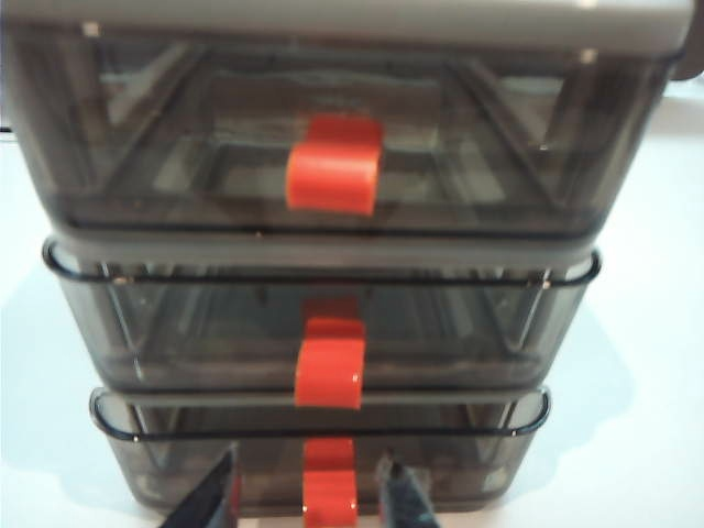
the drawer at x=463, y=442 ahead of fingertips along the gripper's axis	43 millimetres.
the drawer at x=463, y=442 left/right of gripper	Right.
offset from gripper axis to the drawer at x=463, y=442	Right by 40 millimetres, down by 42 millimetres.
